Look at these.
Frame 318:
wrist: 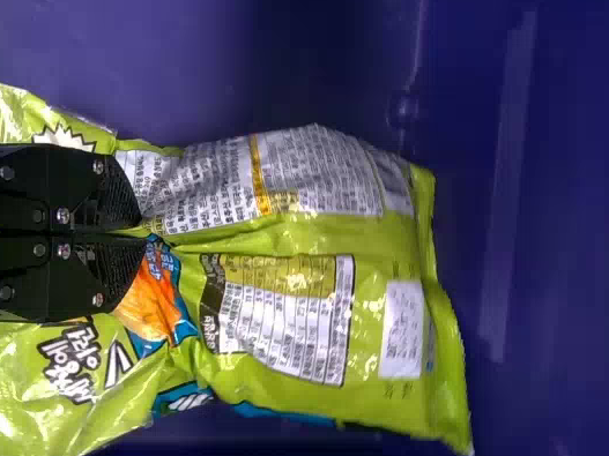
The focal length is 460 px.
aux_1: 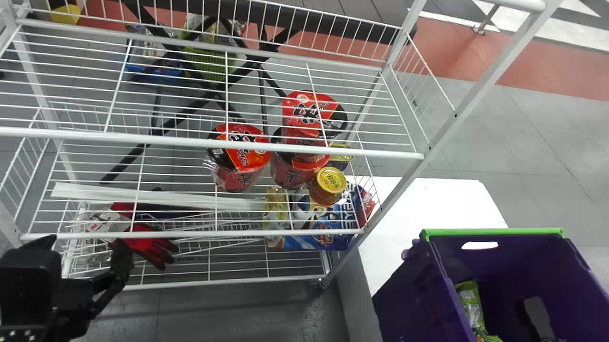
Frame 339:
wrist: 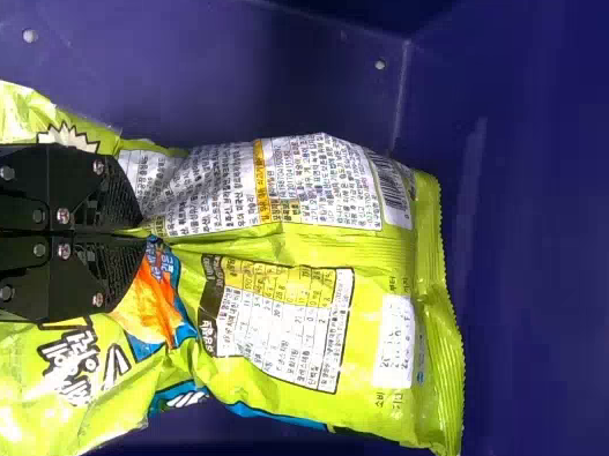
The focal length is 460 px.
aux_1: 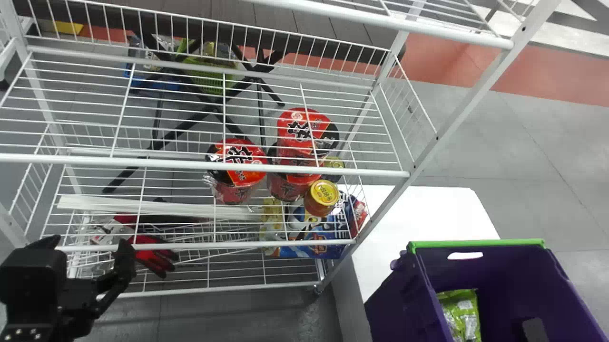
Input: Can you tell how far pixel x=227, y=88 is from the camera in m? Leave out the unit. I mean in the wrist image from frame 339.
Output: 0.258
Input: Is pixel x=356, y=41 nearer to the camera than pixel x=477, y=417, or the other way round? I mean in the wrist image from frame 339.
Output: pixel x=477, y=417
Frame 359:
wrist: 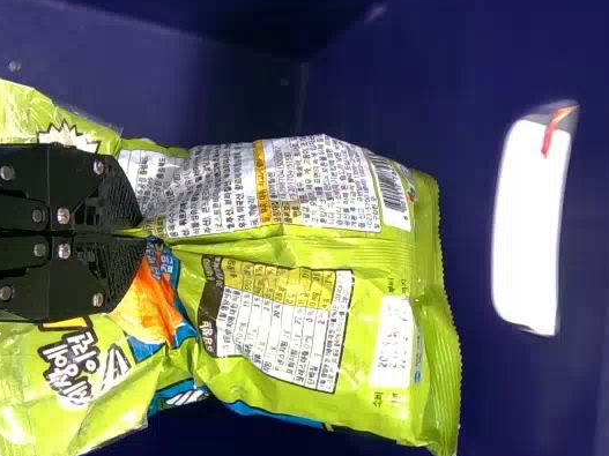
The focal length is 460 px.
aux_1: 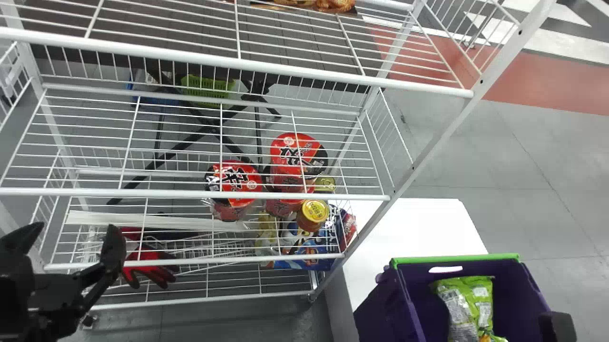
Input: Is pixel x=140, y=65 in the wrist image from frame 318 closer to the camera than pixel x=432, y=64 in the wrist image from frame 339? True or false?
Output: true
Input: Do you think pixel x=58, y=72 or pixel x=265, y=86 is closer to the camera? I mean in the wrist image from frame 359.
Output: pixel x=58, y=72
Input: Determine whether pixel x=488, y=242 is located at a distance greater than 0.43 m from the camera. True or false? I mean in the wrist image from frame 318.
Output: false
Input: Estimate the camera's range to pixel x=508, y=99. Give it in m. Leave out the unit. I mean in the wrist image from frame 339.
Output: 0.234
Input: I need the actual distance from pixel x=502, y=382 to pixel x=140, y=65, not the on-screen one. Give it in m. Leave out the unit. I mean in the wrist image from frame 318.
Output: 0.229
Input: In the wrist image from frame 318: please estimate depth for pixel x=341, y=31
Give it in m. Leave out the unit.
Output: 0.266
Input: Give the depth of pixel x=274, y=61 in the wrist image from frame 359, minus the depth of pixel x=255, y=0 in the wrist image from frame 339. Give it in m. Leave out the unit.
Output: 0.048
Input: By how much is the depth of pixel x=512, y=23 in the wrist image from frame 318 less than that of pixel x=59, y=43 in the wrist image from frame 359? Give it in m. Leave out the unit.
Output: 0.052
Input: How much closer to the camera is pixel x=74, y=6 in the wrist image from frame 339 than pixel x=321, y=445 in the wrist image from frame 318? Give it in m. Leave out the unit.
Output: 0.035
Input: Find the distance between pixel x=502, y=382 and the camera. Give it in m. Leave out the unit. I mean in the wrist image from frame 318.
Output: 0.186
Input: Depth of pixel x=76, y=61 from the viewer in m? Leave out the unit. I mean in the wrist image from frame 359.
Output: 0.260
